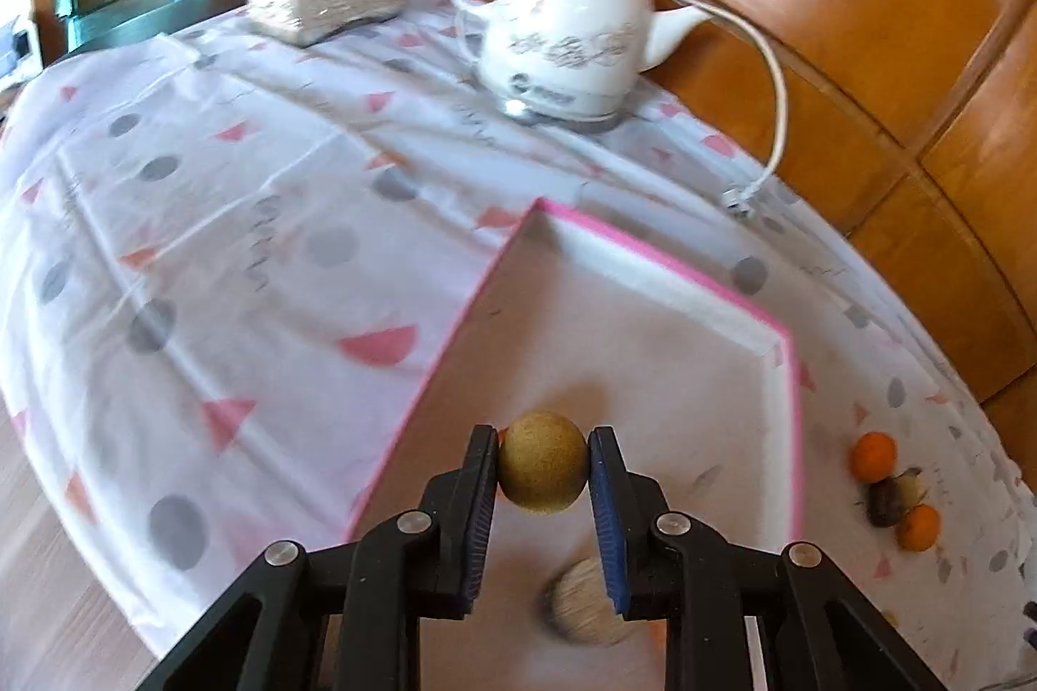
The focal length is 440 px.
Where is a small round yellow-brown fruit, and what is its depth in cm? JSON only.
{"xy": [542, 461], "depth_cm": 10.3}
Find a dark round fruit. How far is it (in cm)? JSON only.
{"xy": [884, 501], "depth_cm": 23.3}
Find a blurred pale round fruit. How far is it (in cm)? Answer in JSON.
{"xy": [580, 600], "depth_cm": 13.3}
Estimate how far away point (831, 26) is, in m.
0.29
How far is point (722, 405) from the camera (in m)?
0.24
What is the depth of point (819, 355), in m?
0.32
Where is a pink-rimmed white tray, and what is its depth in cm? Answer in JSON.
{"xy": [691, 278], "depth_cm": 25.8}
